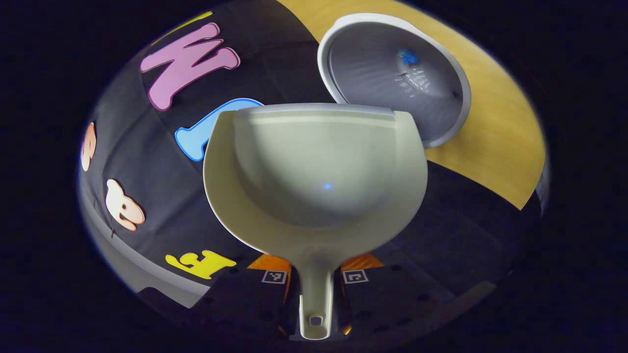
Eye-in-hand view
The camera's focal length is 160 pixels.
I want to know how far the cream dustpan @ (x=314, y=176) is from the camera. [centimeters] Its depth is about 13.6 centimeters.
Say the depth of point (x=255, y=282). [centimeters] I'd estimate 5.9 centimeters.
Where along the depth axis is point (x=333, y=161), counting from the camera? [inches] Point (x=333, y=161) sits about 5.2 inches away.
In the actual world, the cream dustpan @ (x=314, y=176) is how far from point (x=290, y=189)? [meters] Straight line: 0.025 meters.
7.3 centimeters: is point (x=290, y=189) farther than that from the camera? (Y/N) Y
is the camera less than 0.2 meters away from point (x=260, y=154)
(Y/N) Y
